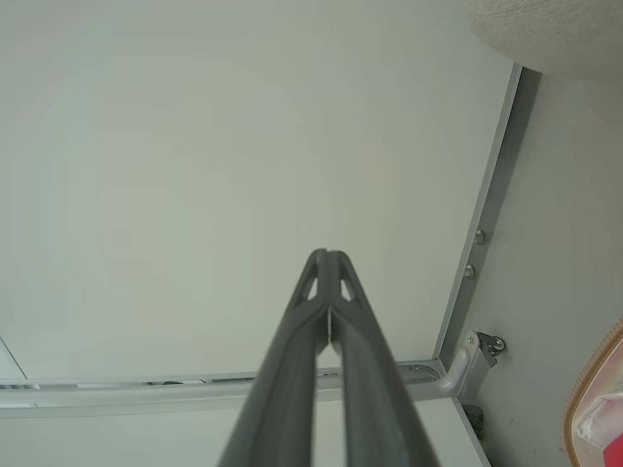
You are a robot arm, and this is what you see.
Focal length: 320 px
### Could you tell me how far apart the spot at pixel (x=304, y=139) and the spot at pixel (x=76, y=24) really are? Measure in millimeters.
416 mm

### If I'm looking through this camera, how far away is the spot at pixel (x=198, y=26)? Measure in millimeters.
518 mm

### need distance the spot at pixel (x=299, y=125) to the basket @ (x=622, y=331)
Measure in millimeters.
548 mm

